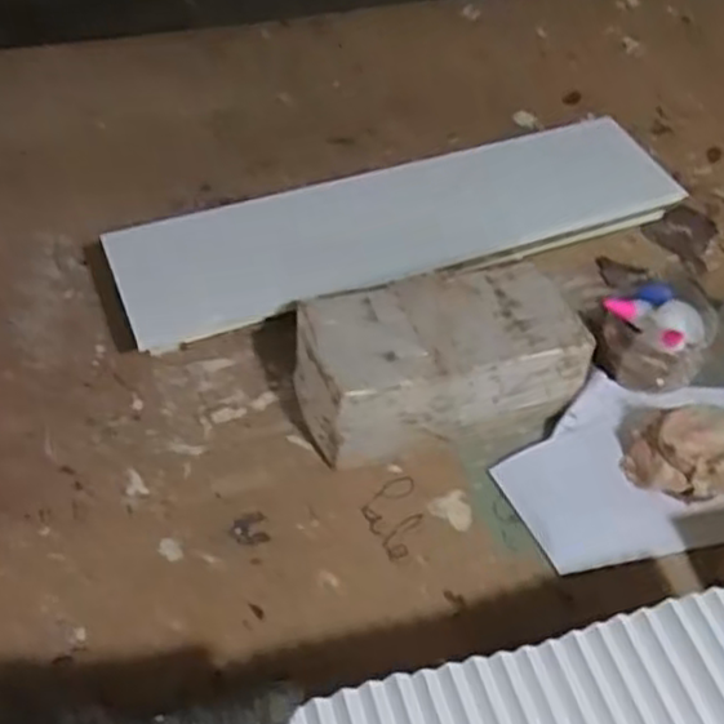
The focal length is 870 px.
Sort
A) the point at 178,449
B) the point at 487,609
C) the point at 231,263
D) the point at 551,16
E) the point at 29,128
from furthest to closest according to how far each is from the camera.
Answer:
the point at 551,16 → the point at 29,128 → the point at 231,263 → the point at 178,449 → the point at 487,609

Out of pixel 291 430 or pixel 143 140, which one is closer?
pixel 291 430

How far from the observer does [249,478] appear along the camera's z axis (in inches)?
27.64

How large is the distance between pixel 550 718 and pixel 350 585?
186 millimetres

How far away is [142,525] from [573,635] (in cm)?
32.9

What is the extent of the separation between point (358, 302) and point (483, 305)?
4.01 inches

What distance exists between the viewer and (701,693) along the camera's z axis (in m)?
0.519

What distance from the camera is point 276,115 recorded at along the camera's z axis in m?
1.006

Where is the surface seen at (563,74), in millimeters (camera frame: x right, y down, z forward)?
(266, -380, 1132)

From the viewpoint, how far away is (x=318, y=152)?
0.992m

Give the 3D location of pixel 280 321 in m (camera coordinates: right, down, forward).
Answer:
(-0.072, -0.036, 0.770)

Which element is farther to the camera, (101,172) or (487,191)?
(101,172)

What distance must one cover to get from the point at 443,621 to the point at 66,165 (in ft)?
2.225

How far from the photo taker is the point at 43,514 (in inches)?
26.08

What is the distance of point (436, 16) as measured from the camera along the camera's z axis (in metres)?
1.149

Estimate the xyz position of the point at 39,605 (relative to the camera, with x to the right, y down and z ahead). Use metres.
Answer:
(-0.225, 0.170, 0.615)

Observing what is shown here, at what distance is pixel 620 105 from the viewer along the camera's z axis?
1190mm

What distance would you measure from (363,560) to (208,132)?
594 millimetres

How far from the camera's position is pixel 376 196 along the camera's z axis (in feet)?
2.868

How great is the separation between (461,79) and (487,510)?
0.683 m

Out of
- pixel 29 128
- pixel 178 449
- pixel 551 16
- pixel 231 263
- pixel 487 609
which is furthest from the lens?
pixel 551 16

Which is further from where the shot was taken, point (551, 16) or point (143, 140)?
point (551, 16)

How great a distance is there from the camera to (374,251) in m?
0.875
